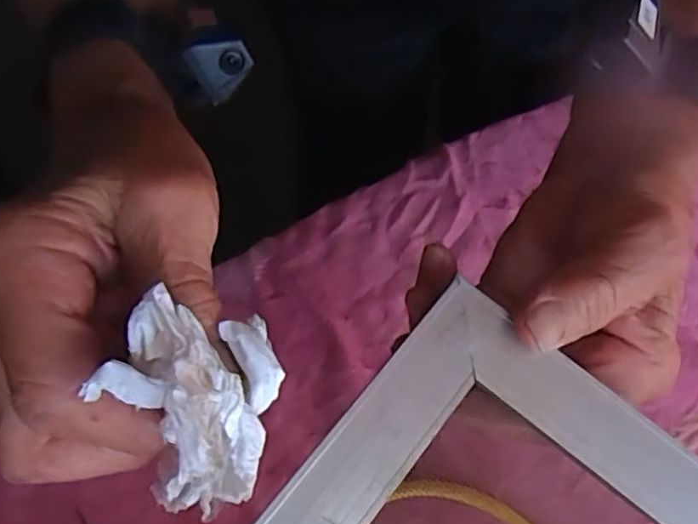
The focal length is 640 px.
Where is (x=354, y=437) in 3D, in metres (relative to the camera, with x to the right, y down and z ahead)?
(0.002, 0.057, 0.209)

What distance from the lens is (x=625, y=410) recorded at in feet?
0.744

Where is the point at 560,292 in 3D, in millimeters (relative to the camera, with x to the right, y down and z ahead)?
(75, 11, 226)

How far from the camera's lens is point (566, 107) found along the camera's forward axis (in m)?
0.543

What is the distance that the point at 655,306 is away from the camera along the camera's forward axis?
24.9 cm

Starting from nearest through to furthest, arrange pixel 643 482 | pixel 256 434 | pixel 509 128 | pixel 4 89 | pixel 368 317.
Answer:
1. pixel 256 434
2. pixel 643 482
3. pixel 368 317
4. pixel 509 128
5. pixel 4 89

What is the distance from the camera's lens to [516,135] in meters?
0.532

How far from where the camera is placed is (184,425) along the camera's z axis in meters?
0.165

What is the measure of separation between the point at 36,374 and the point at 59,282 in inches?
1.04

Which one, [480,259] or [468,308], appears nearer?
[468,308]

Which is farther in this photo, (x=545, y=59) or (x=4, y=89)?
(x=4, y=89)

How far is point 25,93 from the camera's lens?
1.609 m

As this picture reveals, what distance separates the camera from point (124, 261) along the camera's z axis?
0.206 m

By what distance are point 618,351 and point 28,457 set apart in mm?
206

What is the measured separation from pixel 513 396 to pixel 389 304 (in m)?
0.246

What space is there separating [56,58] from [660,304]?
28.0 cm

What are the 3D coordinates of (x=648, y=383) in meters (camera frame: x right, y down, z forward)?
(0.113, 0.046, 0.242)

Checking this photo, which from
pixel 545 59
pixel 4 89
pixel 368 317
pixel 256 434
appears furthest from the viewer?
pixel 4 89

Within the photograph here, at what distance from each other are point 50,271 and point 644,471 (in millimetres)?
201

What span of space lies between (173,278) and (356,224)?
29.9 centimetres

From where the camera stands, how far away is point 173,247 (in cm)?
20.0

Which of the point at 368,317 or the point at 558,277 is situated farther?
the point at 368,317

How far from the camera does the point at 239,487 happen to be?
0.188 metres
